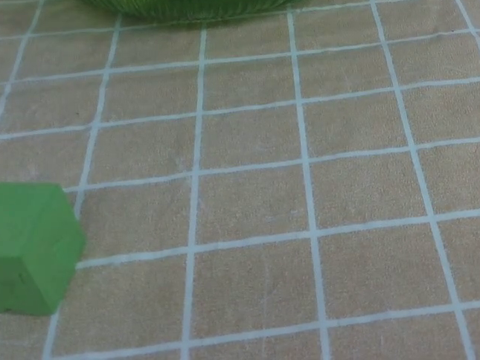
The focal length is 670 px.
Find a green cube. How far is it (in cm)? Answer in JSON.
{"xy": [7, 247], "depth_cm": 22.9}
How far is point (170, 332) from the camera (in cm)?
24.1
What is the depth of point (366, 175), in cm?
29.0
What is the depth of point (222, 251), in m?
0.27
